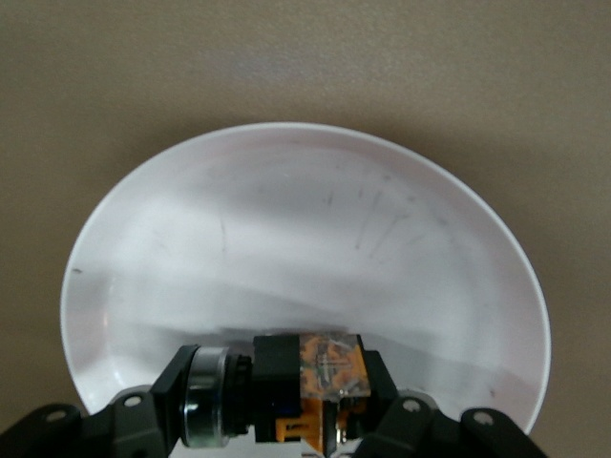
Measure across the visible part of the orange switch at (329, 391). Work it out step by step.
True size: about 2.3 cm
Opposite edges: (301, 384), (366, 402)
Size in the image = sqrt((366 - 301)^2 + (402 - 384)^2) = 67 px
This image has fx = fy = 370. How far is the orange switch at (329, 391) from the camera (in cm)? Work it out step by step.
Distance = focal length * true size / size in the image = 370 * 2.3 / 67 = 12.7 cm
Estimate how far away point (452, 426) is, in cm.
10.8
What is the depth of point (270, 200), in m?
0.14
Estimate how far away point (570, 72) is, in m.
0.12
